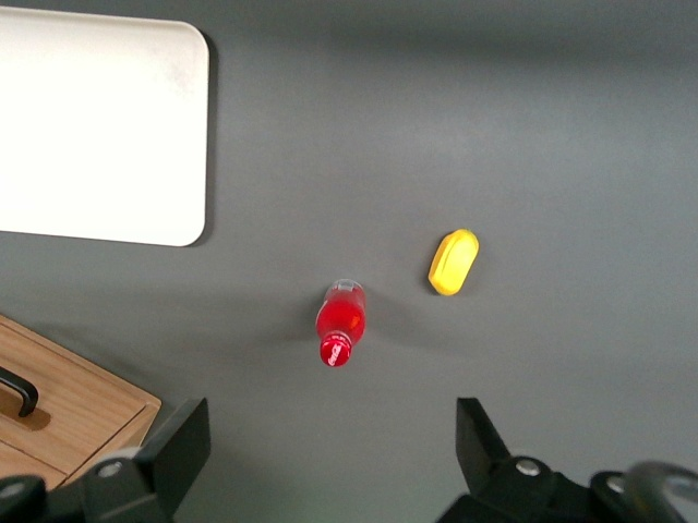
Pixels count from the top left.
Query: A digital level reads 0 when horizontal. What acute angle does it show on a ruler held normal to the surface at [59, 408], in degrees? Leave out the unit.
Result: 1
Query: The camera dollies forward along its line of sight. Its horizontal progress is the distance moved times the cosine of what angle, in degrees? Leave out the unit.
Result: 79
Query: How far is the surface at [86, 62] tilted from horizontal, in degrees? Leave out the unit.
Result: 0
